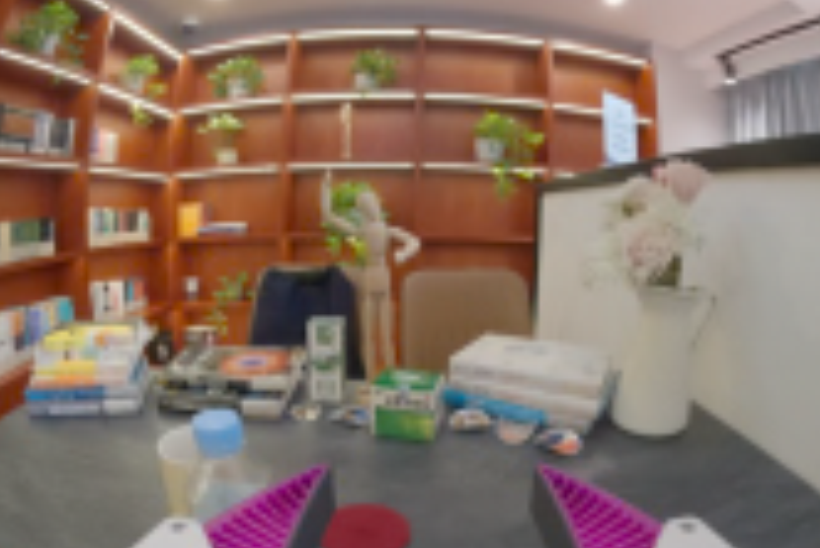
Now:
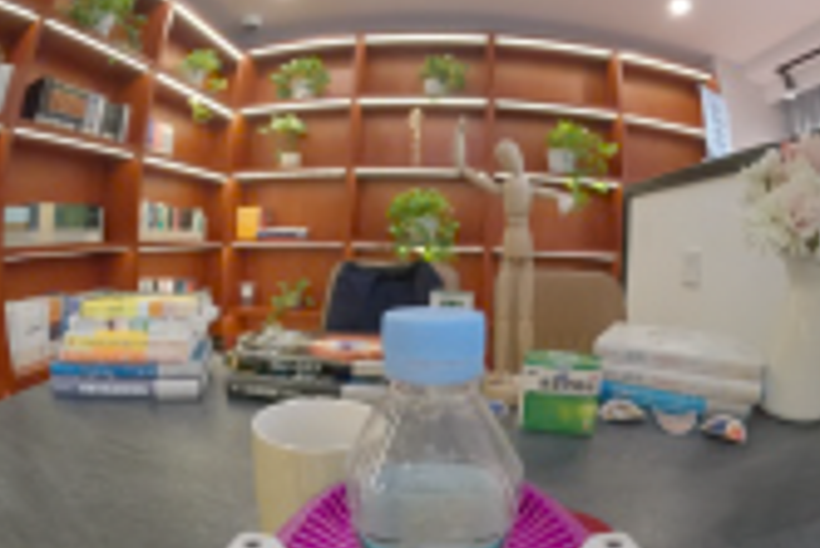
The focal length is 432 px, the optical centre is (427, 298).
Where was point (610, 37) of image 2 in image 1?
[541, 26]
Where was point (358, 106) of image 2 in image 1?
[290, 103]
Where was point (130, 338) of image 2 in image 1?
[83, 365]
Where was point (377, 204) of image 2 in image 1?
[311, 197]
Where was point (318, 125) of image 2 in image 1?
[254, 122]
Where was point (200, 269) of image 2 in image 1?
[146, 266]
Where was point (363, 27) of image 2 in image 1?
[296, 24]
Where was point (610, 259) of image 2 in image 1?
[538, 244]
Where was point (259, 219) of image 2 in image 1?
[200, 215]
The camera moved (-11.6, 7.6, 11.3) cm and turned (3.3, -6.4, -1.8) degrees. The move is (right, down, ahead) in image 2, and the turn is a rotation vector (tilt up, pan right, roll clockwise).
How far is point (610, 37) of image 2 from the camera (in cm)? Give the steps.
In image 1: (541, 26)
Lens distortion: too large to triangulate
Depth by eye ≈ 224.3 cm
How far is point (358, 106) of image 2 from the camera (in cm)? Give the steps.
In image 1: (290, 103)
Lens distortion: too large to triangulate
Depth by eye ≈ 237.7 cm
